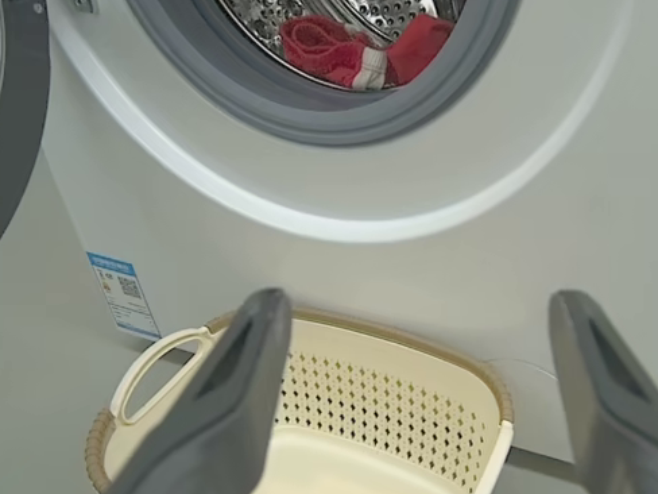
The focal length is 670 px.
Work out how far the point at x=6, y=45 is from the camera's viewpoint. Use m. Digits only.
0.469

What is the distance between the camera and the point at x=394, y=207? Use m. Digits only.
0.493

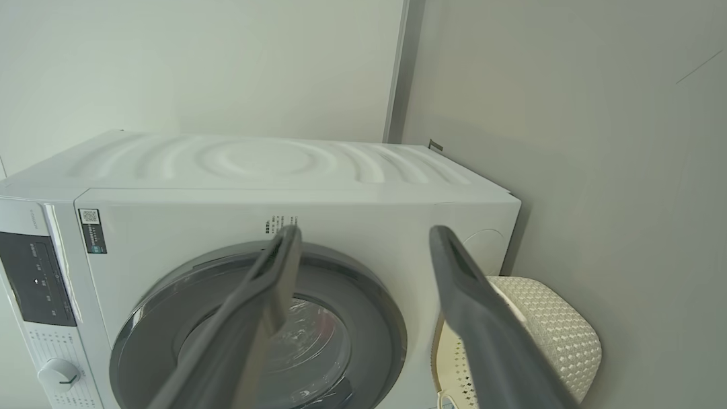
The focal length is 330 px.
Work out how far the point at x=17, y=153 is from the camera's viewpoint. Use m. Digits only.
0.749

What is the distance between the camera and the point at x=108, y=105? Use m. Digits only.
0.750

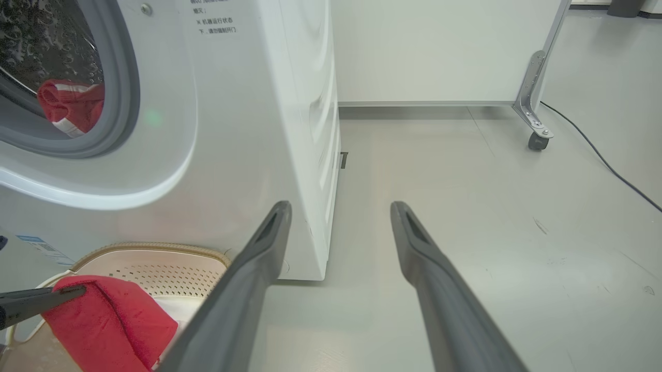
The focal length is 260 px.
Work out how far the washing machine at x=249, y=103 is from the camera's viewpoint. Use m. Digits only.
0.214

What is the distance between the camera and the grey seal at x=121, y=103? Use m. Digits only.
0.238

